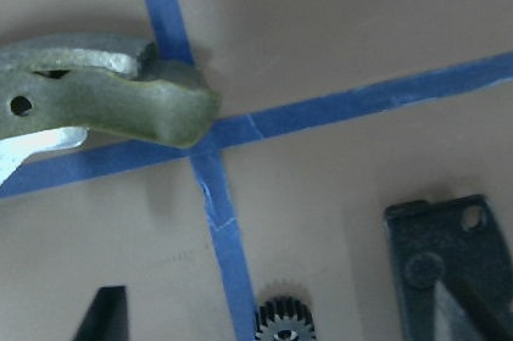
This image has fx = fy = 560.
### How much does the wrist need to advance for the fingertips to be even with the small black toothed bearing gear? Use a full sentence.
The forward offset of the small black toothed bearing gear from the gripper's fingertips along the gripper's axis is 3.6 cm.

### L/R offset to the small black toothed bearing gear from the tips? Use a full sentence.
The left/right displacement of the small black toothed bearing gear relative to the tool tip is 0.5 cm right.

